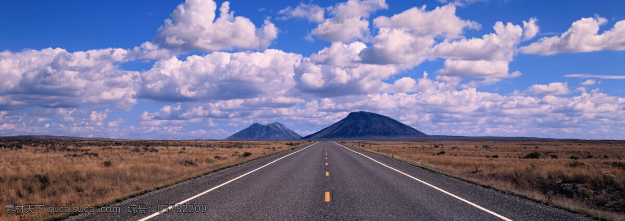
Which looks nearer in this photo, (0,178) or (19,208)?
(19,208)

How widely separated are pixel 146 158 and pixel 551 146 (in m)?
79.0

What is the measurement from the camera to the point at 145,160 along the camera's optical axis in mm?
27422

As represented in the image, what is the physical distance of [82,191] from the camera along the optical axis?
13.2 m

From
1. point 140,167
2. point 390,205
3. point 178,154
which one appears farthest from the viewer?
point 178,154

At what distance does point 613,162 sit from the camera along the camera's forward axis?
82.2 feet

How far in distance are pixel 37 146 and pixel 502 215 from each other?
5469 cm

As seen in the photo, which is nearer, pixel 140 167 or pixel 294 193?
pixel 294 193

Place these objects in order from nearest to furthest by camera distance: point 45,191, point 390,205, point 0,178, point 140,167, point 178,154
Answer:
point 390,205, point 45,191, point 0,178, point 140,167, point 178,154

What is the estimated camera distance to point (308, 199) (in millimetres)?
9555

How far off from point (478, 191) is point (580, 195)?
4.82 metres

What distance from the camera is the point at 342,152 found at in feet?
133

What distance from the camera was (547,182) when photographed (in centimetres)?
1642

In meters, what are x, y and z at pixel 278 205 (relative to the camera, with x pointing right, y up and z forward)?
(-0.83, -2.33, 8.79)

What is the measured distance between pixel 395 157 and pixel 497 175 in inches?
595

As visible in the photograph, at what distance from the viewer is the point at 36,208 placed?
31.4 feet

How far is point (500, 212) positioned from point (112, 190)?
12.0 meters

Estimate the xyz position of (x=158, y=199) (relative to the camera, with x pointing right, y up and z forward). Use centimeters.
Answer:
(-428, -246, 986)

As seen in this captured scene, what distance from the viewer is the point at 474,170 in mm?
22000

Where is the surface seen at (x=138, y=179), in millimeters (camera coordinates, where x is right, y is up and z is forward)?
(-7324, -2888, 15016)

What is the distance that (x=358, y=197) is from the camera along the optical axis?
1002cm

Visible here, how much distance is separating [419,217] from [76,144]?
67.0m

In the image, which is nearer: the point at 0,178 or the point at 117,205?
the point at 117,205
